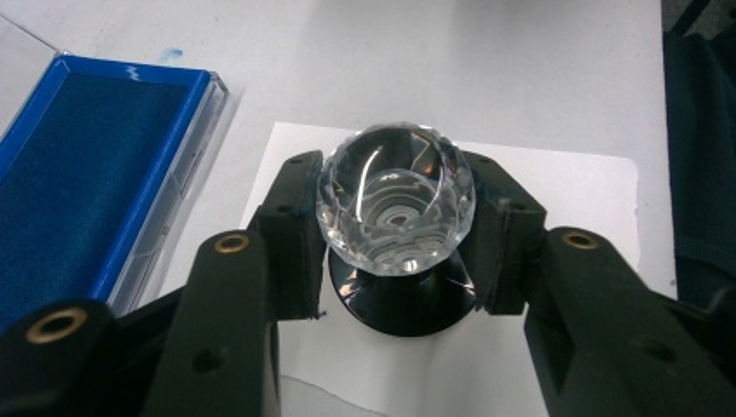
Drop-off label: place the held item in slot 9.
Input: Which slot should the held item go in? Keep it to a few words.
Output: Slot 9
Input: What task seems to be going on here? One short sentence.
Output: The gripper seems to be using a stamp with an ink pad to mark the paper.
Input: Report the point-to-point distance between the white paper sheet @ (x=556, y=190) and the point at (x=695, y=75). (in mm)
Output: It's about 146mm.
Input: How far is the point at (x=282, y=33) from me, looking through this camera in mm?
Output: It's about 189mm away.
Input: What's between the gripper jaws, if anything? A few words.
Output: A clear faceted knob on a black base
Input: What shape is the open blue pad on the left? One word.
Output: Rectangular
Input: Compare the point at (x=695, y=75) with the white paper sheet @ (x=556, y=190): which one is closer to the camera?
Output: That's the white paper sheet @ (x=556, y=190).
